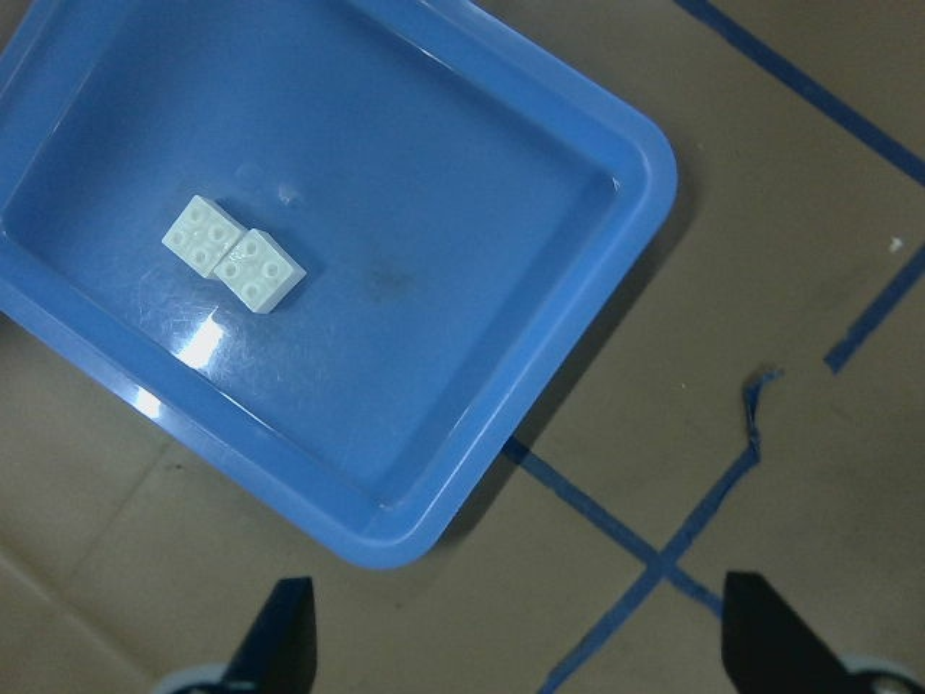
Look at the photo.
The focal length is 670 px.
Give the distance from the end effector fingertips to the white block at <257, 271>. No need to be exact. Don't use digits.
twenty-five centimetres
